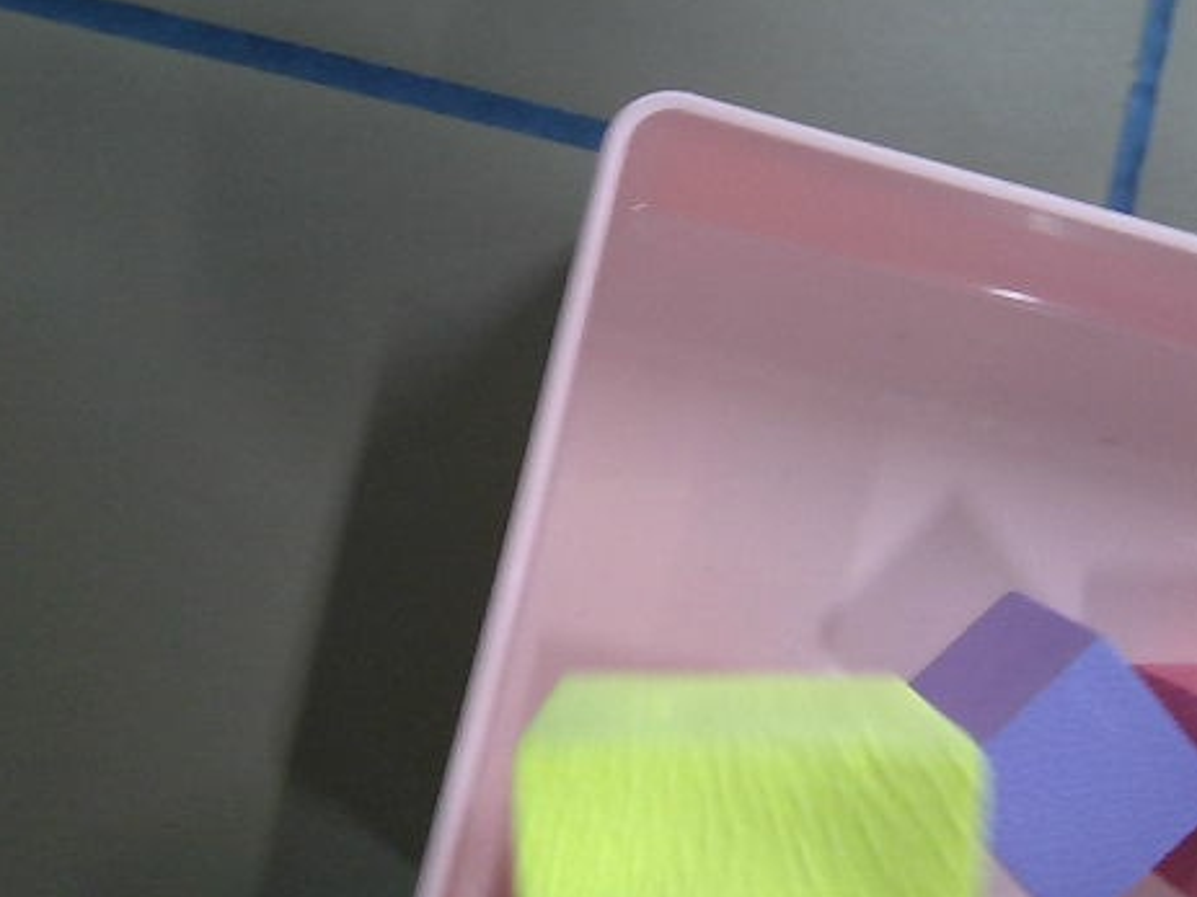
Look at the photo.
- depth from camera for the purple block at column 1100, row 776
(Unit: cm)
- 33 centimeters
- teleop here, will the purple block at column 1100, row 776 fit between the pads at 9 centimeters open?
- yes
